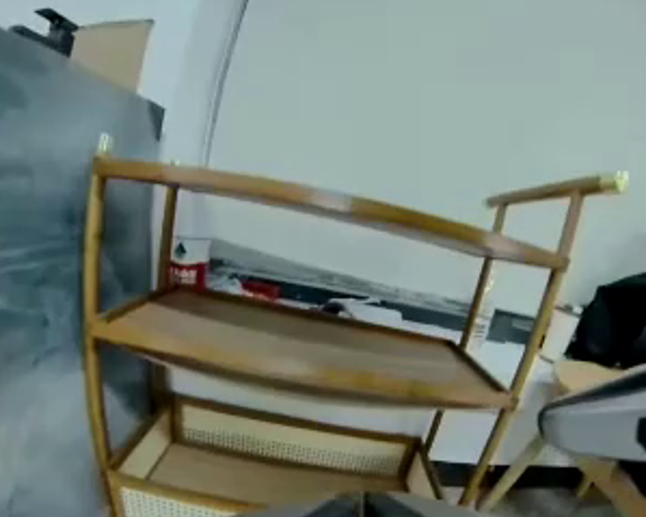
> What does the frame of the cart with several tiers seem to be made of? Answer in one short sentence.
It seems to be made of wood.
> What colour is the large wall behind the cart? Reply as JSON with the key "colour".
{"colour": "white"}
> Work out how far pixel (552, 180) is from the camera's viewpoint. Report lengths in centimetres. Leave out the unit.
82.6
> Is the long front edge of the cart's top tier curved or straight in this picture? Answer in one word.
Curved
